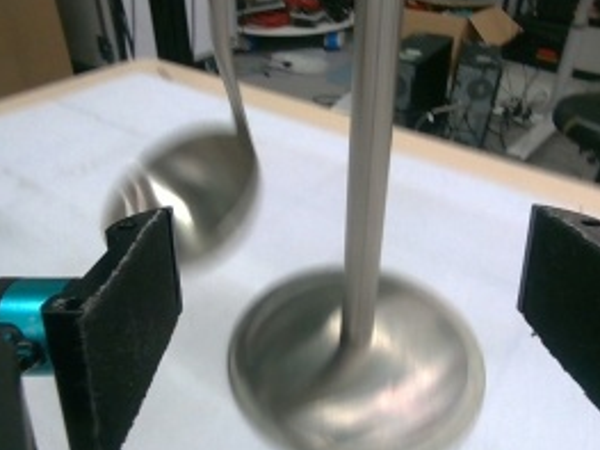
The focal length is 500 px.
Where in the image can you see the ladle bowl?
[188, 190]

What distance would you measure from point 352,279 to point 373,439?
0.259ft

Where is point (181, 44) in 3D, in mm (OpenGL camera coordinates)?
(-357, 544, -1483)

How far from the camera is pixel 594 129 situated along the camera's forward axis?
40.38 inches

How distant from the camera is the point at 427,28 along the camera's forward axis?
253.3 cm

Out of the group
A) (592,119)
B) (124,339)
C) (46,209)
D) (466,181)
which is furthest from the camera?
(592,119)

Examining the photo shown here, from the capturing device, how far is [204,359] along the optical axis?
0.954 ft

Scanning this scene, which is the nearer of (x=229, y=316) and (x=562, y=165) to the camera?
(x=229, y=316)

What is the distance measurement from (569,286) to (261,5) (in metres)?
3.230

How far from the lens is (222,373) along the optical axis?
283 millimetres

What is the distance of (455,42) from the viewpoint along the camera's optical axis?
1.934 m

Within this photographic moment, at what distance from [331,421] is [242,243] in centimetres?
16.5

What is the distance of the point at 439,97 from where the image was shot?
189.4 centimetres

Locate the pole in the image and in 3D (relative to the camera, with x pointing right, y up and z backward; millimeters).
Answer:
(375,140), at (32, 36, -212)

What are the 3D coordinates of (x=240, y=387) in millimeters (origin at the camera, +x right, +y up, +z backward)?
(-33, -89, -273)

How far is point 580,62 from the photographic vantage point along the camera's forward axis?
1726 mm

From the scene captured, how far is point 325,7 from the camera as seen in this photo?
308.8 centimetres

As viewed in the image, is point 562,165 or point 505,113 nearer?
point 562,165

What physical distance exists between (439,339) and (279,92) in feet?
7.467
